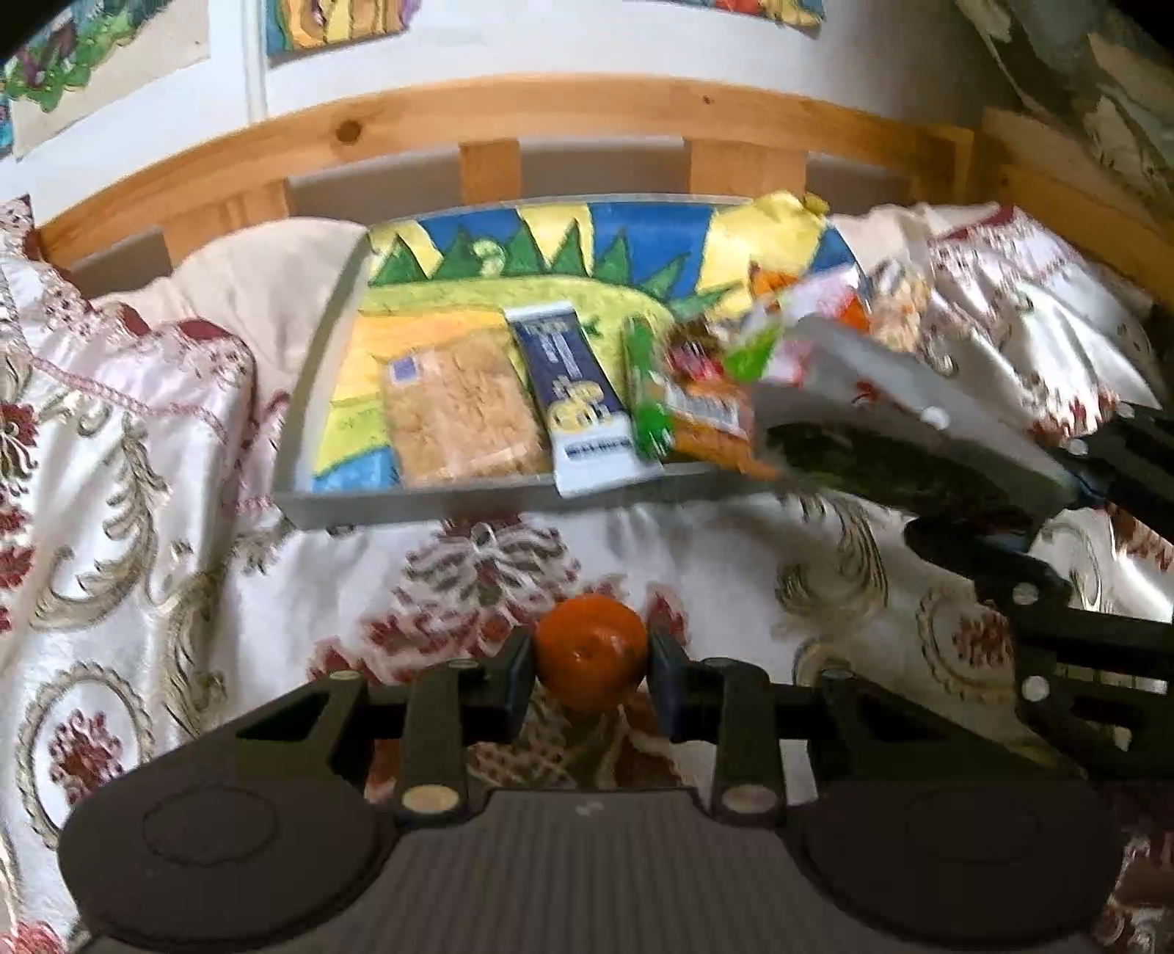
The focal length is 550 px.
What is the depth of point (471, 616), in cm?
21.4
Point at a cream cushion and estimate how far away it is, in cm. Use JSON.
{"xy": [257, 293], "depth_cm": 31.3}
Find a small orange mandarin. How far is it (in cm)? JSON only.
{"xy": [591, 650], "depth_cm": 13.8}
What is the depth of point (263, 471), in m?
0.270
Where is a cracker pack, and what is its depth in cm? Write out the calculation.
Location: (459, 421)
Opposite edges: (391, 439), (526, 395)
Size in the image = sqrt((526 - 391)^2 + (439 - 395)^2) = 142 px
True size: about 7.4 cm
Depth = focal length * true size / size in the image = 550 * 7.4 / 142 = 28.7 cm
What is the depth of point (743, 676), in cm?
9.7
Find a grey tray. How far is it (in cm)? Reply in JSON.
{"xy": [485, 498], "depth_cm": 24.6}
